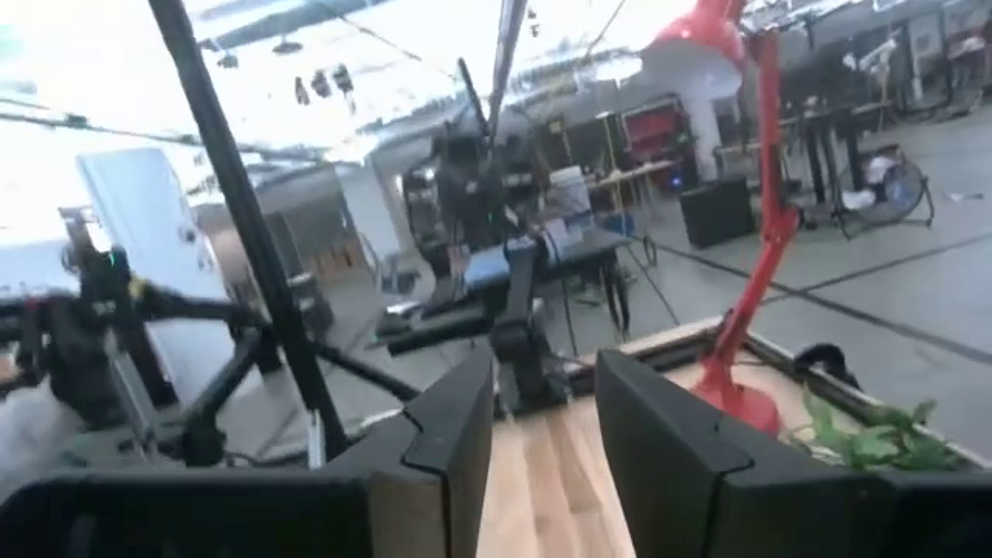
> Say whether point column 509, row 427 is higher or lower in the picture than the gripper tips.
lower
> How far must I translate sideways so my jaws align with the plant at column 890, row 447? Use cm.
right: 25.4
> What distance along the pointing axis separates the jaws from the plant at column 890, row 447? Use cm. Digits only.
18.0
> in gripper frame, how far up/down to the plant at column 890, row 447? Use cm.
down: 16.6
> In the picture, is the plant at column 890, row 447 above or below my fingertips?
below
